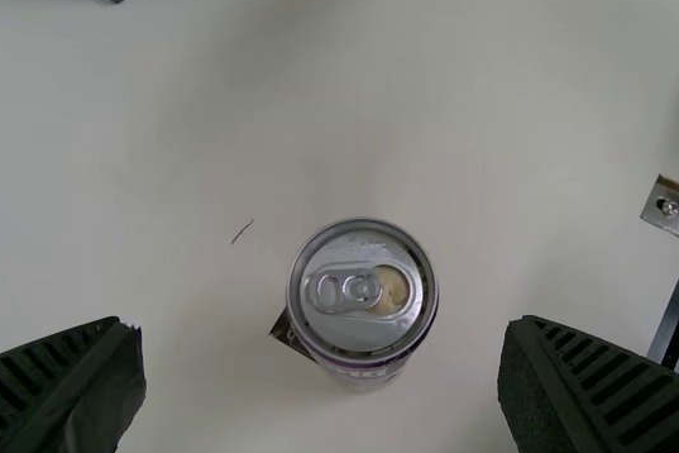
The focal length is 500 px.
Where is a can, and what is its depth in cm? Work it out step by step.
Pixel: (362, 297)
Edge pixels: (308, 351), (416, 243)
Apparent size = √((416 - 308)² + (351 - 243)²) = 153 px
Physical size ≈ 5.6 cm
Depth = focal length × physical size / apparent size = 500 × 5.6 / 153 = 18.3 cm
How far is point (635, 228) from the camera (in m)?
0.345
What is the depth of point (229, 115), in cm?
37.0
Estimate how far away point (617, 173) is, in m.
0.355
